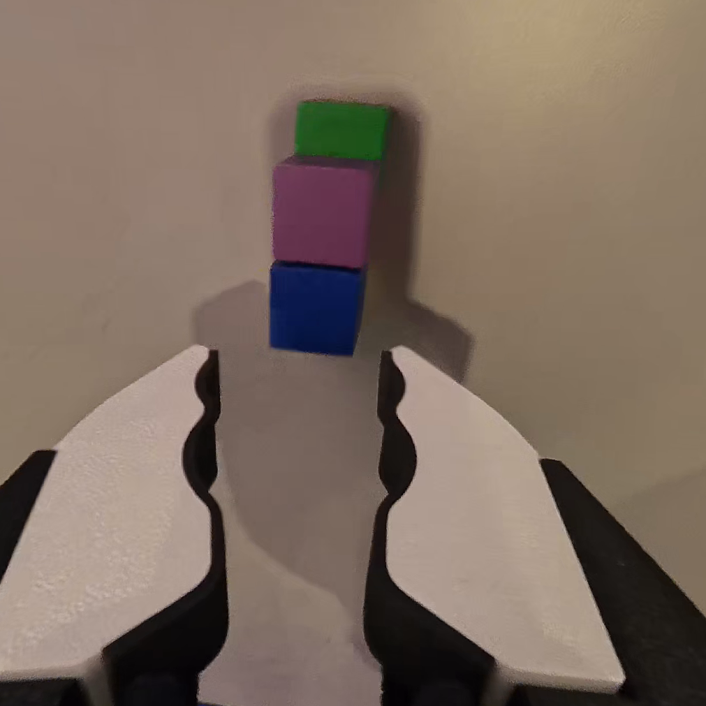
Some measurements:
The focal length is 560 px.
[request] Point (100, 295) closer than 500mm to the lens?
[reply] Yes.
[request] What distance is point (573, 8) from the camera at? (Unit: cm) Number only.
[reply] 16.8
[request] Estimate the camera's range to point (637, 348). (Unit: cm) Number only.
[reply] 20.5
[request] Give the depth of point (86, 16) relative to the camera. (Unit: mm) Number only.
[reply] 180
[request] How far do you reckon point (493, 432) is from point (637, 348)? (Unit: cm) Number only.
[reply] 12.6
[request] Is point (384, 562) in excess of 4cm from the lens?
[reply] Yes.
